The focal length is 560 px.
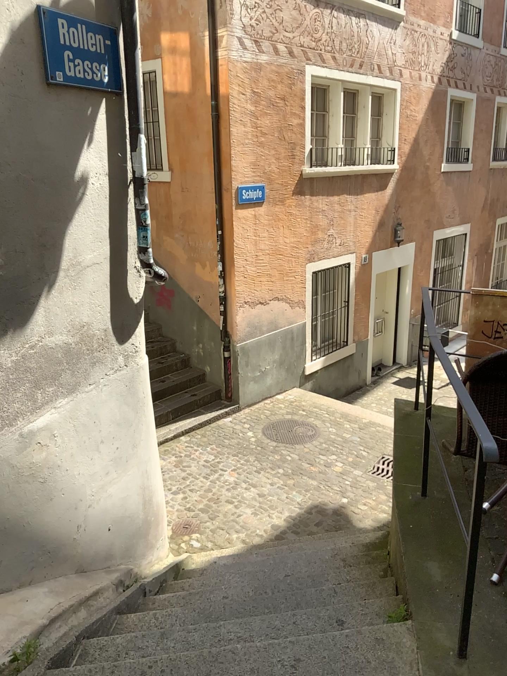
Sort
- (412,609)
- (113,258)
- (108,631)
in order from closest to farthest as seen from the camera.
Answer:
(412,609) < (108,631) < (113,258)

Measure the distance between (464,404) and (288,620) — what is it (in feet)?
4.60

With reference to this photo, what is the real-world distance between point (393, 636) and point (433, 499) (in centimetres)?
97

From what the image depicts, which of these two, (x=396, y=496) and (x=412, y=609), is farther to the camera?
(x=396, y=496)

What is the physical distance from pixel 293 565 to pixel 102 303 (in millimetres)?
2020

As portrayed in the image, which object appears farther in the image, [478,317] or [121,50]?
[478,317]

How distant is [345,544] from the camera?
13.5ft

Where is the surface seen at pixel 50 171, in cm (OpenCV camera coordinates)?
(-90, -72, 247)

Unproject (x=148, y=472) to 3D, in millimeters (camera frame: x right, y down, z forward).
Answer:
(-674, 864, 3559)

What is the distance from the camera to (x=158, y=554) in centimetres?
377

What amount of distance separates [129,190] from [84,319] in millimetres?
727

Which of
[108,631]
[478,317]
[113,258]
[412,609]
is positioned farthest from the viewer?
[478,317]

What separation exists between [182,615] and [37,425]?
3.80 feet

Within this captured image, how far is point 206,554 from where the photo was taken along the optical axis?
4145 millimetres

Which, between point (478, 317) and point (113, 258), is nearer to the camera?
point (113, 258)

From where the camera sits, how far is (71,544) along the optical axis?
2973mm

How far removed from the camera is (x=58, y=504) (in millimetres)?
2842

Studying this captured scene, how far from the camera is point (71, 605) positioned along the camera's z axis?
263cm

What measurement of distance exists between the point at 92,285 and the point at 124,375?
0.60m

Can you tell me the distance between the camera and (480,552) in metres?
2.55

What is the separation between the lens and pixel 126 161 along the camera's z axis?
292 centimetres

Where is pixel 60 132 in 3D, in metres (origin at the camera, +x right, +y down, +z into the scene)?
(-0.86, -0.91, 2.50)

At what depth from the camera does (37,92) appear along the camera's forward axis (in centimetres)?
236
